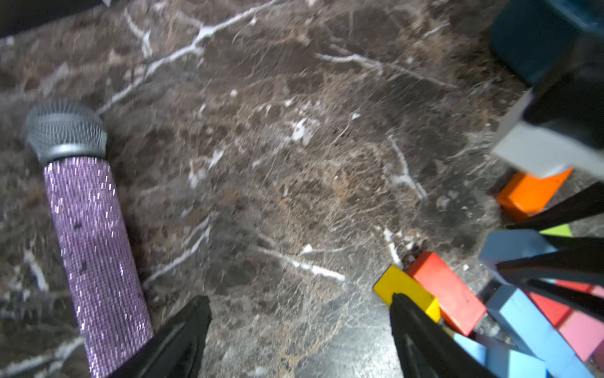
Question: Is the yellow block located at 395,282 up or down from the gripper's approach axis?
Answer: In the gripper frame, pointing straight at the yellow block located at 395,282 requires the gripper to move down.

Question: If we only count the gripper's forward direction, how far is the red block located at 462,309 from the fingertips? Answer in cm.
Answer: The red block located at 462,309 is 5.1 cm ahead.

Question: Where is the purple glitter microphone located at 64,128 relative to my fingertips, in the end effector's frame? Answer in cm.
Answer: You'd move 18.6 cm left, 4.8 cm up and 10.7 cm forward.

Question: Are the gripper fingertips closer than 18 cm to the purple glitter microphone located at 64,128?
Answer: no

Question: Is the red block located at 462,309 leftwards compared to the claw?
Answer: no

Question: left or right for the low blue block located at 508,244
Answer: From what I can see, right.

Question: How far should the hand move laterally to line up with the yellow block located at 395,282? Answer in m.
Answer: Looks like 0.086 m right.

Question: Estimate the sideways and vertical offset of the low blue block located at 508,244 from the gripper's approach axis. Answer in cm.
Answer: The sideways and vertical offset from the gripper's axis to the low blue block located at 508,244 is 16.1 cm right and 2.4 cm down.

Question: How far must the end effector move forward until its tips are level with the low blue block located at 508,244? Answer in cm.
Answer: That'd be 6.1 cm.

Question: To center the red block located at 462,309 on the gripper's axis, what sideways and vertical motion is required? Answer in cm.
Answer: Aligning the claw with the red block located at 462,309 in the gripper's frame takes 13.9 cm right and 8.0 cm down.

